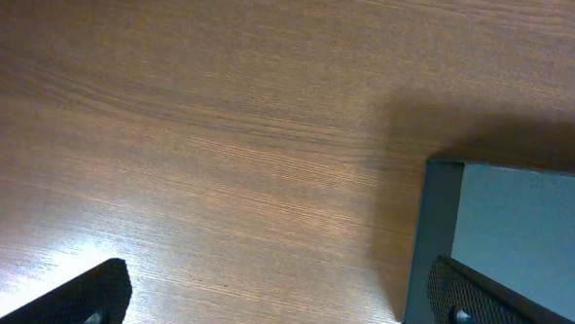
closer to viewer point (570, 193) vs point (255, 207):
point (570, 193)
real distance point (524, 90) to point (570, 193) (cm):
13.0
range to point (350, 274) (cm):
34.6
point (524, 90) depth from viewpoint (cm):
33.0
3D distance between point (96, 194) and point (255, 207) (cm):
18.6
